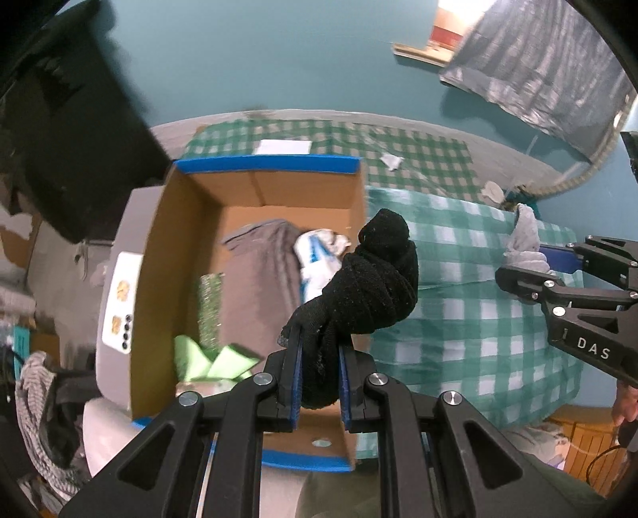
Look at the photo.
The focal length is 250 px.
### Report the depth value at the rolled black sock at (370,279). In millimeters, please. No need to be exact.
Around 103 millimetres.

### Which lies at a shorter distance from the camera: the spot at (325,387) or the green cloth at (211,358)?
The spot at (325,387), it seems.

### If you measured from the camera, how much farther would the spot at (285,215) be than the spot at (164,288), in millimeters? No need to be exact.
Something like 90 millimetres.

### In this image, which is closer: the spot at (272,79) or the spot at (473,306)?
The spot at (473,306), it seems.

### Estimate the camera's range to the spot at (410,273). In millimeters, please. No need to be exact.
The depth is 112 millimetres.

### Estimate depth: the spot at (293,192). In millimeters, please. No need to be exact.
The camera is 305 millimetres from the spot at (293,192).

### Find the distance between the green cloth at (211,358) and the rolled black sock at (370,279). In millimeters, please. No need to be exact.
Around 245 millimetres, point to point.

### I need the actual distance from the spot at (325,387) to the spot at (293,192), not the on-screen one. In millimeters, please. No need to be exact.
The distance is about 256 millimetres.

